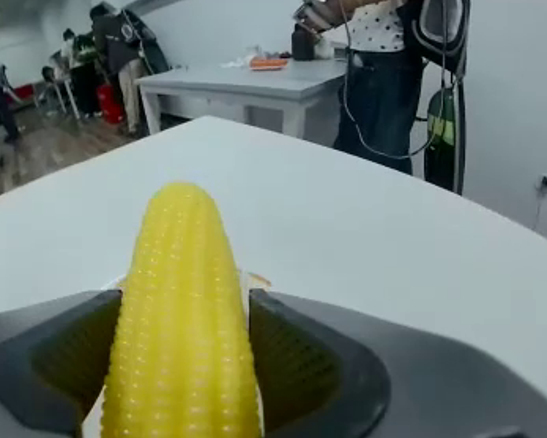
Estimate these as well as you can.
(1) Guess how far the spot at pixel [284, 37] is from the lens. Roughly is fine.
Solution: Its depth is about 1.4 metres.
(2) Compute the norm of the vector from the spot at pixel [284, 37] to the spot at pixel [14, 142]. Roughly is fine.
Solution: roughly 3.7 metres
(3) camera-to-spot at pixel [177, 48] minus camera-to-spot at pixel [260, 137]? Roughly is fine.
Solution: Around 1.5 metres deeper.
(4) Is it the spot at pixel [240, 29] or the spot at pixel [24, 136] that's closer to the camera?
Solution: The spot at pixel [240, 29] is nearer.
